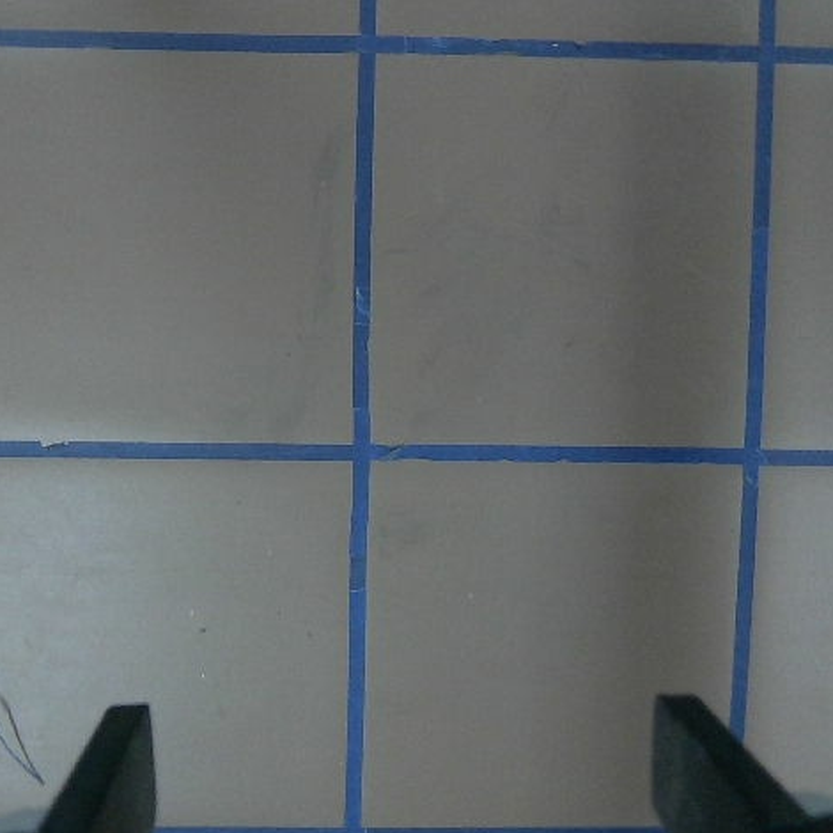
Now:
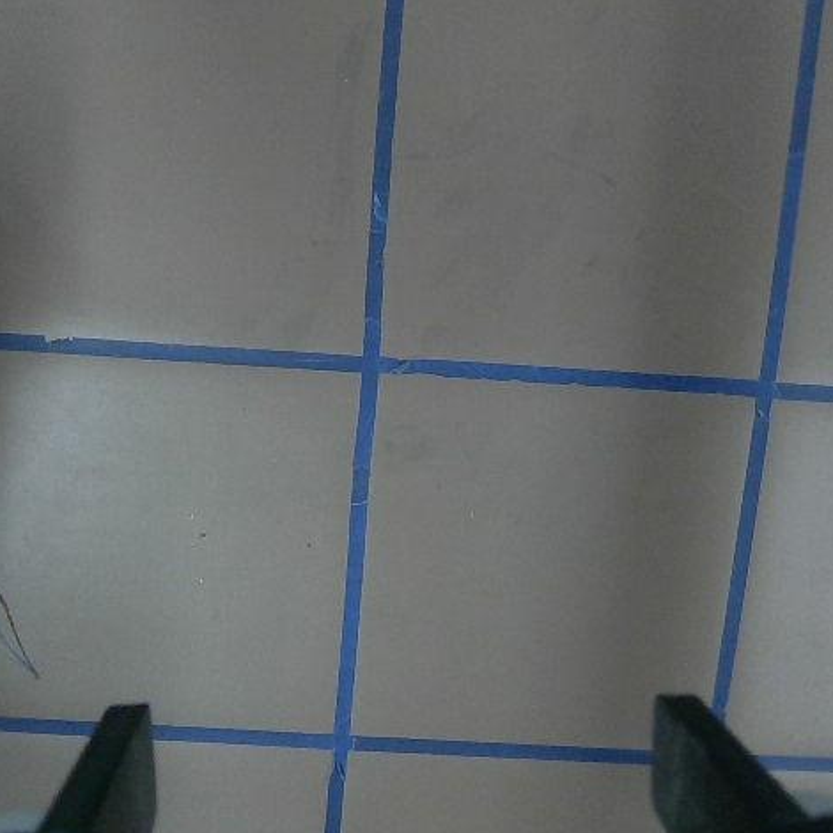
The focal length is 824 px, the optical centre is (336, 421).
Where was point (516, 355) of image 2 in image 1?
[504, 436]
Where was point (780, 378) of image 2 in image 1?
[764, 445]
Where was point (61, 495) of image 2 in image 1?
[60, 598]
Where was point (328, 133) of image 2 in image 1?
[309, 234]
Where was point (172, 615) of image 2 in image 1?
[176, 714]
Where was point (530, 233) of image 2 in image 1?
[509, 317]
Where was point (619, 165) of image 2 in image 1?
[590, 249]
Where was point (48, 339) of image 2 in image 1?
[44, 444]
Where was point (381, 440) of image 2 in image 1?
[376, 526]
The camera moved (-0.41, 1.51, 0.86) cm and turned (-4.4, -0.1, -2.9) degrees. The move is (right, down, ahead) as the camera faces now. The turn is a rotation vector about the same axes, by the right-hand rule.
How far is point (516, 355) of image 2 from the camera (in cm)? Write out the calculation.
Same point in image 1: (504, 436)
Lens distortion: small
With the camera's turn undone = (504, 436) rotated by (4.4, 0.1, 2.9) degrees = (506, 381)
Parallax in y = 381 − 355 = 26 px
Pixels from centre = 381 − 421 = -40 px
Depth = (focal length × move down − pixels from centre × move ahead) ÷ parallax = (824 × 1.51 − (-40) × 0.86) ÷ 26 = (1244.24 − (-34.4)) ÷ 26 = 1278.64 ÷ 26 = 49.2 cm
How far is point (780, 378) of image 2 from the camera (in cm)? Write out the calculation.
Same point in image 1: (764, 445)
Lens distortion: small
With the camera's turn undone = (764, 445) rotated by (4.4, 0.1, 2.9) degrees = (766, 403)
Parallax in y = 403 − 378 = 25 px
Pixels from centre = 403 − 421 = -18 px
Depth = (focal length × move down − pixels from centre × move ahead) ÷ parallax = (824 × 1.51 − (-18) × 0.86) ÷ 25 = (1244.24 − (-15.48)) ÷ 25 = 1259.72 ÷ 25 = 50.4 cm
